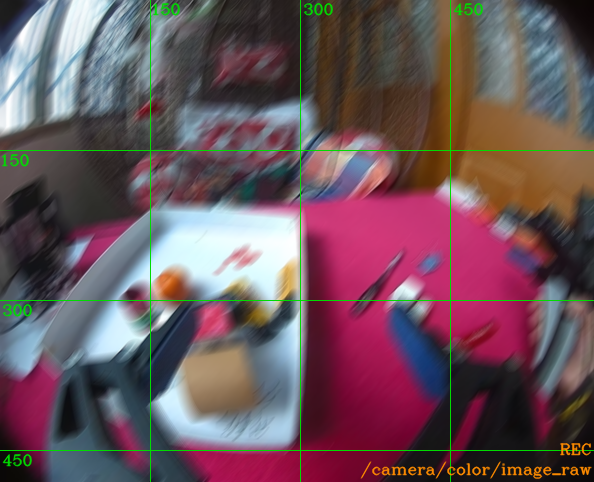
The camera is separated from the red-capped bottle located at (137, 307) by 169 mm.
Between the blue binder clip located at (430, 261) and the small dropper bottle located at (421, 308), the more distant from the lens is the blue binder clip.
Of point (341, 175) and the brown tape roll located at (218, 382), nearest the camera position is the brown tape roll located at (218, 382).
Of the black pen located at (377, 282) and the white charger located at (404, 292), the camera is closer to the white charger.
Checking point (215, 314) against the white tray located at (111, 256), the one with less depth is point (215, 314).
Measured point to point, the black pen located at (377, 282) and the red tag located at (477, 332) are 147 mm apart.
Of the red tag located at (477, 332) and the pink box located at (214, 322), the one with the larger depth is the red tag.
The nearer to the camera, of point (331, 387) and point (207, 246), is point (331, 387).
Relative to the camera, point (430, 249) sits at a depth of 344 mm.
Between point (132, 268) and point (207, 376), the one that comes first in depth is point (207, 376).
